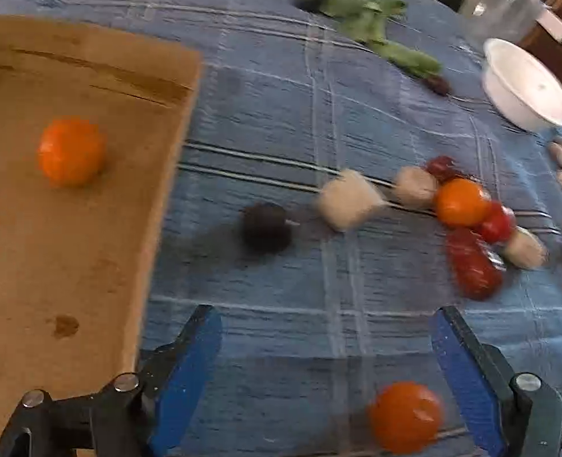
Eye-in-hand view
real distance the spot at pixel (x=80, y=376) to the spot at pixel (x=127, y=4) (m) = 0.278
distance between the spot at pixel (x=538, y=137) and the spot at pixel (x=518, y=138) (m) = 0.075
the spot at pixel (x=359, y=334) distance to camera (m) = 0.161
the spot at pixel (x=538, y=137) z-depth (m) = 0.368
camera proximity the spot at pixel (x=80, y=376) vs the spot at pixel (x=127, y=4) = spot at pixel (x=80, y=376)
the spot at pixel (x=256, y=58) z distance from camera (m) = 0.240
